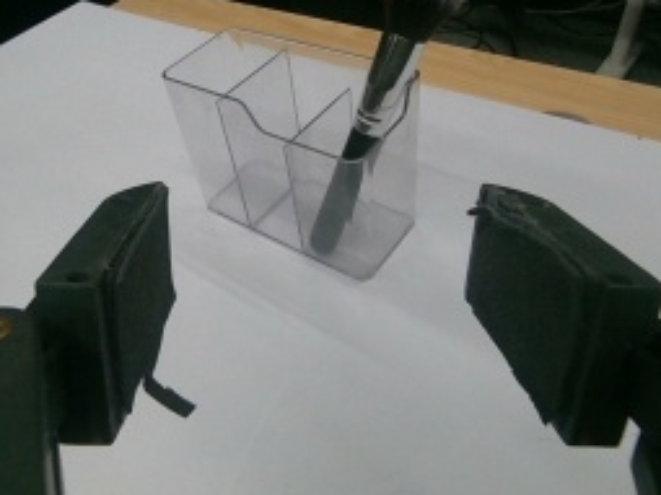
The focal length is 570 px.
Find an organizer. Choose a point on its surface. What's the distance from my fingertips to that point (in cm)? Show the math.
Where the fingertips would meet: pixel (320, 245), depth ≈ 11.2 cm
Organizer: pixel (263, 89), depth ≈ 31.3 cm
Ahead = object depth - fingertip depth = 31.3 - 11.2 = 20.1 cm
Right of the fingertips ≈ -1.6 cm
Down from the fingertips ≈ -7.5 cm
Distance = √(ahead² + right² + down²) = √(20.1² + (-1.6)² + (-7.5)²) = 21.5 cm
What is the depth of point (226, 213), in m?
0.361
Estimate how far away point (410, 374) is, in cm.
26.8
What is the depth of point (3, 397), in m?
0.058
